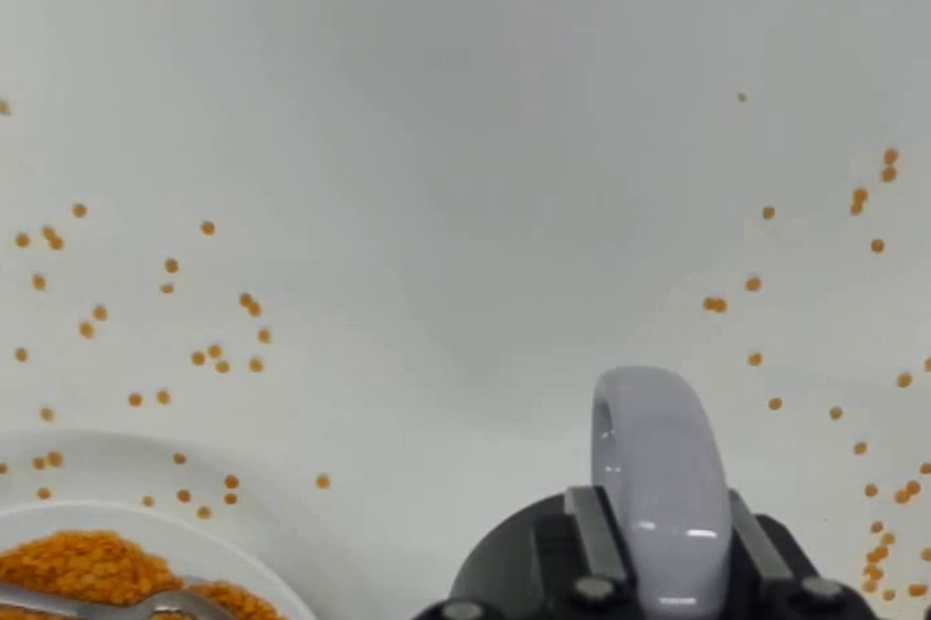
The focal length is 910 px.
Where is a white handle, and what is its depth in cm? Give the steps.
Pixel: (656, 468)
Opposite edges: (616, 522), (726, 489)
Size in the image = √((726 - 616)² + (522 - 489)²) = 115 px
Physical size ≈ 1.9 cm
Depth = focal length · physical size / size in the image = 910 · 1.9 / 115 = 15.0 cm
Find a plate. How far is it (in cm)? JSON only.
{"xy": [204, 557], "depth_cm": 31.3}
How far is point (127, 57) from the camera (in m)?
0.288
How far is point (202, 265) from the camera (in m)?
0.301
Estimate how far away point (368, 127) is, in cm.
29.1
